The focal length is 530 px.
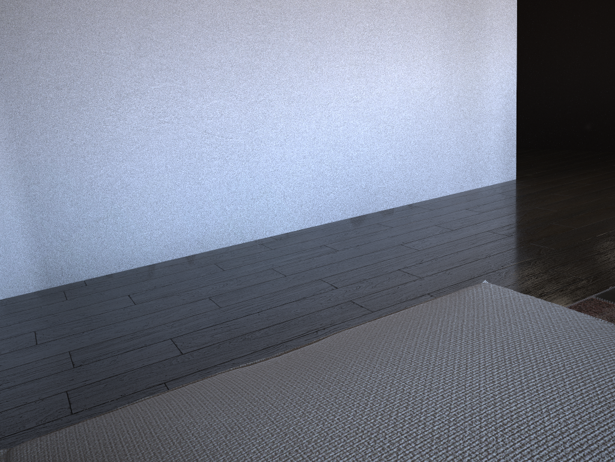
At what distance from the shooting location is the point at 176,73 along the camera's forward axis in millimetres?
2754

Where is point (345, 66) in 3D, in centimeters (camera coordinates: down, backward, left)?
(-102, -324, -23)

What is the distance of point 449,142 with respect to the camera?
12.3 ft

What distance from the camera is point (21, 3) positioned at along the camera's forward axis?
2369 millimetres

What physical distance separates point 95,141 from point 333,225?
1.45 m

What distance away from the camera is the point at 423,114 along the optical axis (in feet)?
11.8

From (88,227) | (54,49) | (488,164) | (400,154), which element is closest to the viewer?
(54,49)

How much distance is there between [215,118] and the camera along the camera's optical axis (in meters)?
2.90

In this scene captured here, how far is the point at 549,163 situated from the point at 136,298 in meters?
3.85

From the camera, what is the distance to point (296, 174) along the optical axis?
3.21m

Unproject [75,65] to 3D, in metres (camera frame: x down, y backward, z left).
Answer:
(-0.80, -2.52, 1.10)

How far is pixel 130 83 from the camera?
2654 mm

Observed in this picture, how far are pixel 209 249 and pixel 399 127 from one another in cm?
149

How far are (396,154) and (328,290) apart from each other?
160 centimetres

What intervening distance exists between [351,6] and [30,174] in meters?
2.02

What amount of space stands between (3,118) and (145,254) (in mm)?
919

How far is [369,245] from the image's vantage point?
2.83 metres

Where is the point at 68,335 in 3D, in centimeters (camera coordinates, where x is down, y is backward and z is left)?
(39, -205, 92)

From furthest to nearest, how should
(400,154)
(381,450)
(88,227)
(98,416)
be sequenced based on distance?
(400,154)
(88,227)
(98,416)
(381,450)

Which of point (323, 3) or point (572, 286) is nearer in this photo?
point (572, 286)

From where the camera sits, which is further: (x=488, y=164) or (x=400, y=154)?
(x=488, y=164)

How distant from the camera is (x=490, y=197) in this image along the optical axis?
364cm

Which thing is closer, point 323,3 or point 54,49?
point 54,49
